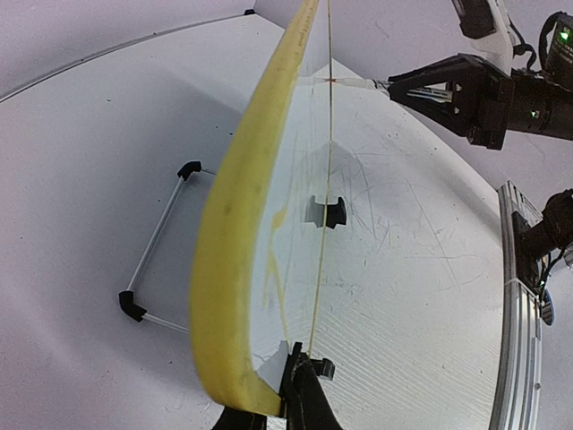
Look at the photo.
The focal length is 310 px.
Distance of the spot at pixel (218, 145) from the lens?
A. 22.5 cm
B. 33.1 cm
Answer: B
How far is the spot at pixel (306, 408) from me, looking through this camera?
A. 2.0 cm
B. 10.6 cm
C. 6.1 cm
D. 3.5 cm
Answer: C
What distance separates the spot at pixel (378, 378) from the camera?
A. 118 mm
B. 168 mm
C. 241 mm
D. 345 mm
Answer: C
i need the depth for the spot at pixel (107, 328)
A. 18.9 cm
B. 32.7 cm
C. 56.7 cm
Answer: A
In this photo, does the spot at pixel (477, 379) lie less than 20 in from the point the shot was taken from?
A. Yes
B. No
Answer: A
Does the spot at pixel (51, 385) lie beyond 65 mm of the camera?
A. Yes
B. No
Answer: A
